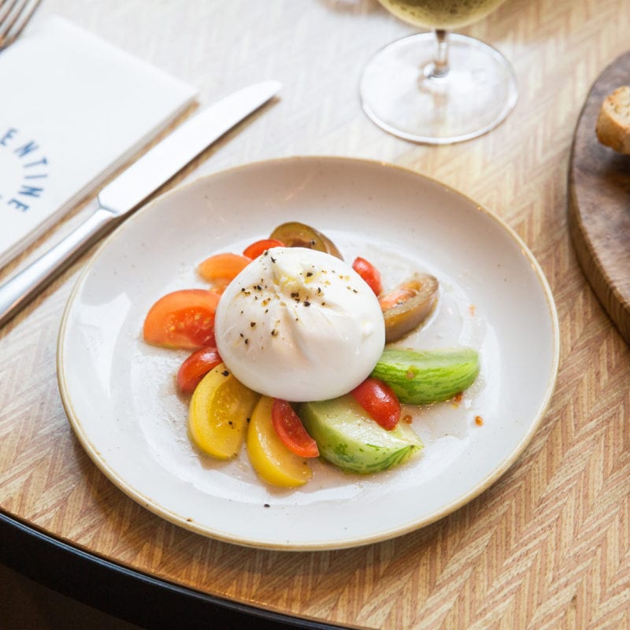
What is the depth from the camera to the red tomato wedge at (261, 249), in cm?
93.8
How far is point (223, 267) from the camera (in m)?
0.938
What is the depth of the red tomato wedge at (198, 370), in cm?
88.6
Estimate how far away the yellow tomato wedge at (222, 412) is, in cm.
86.7
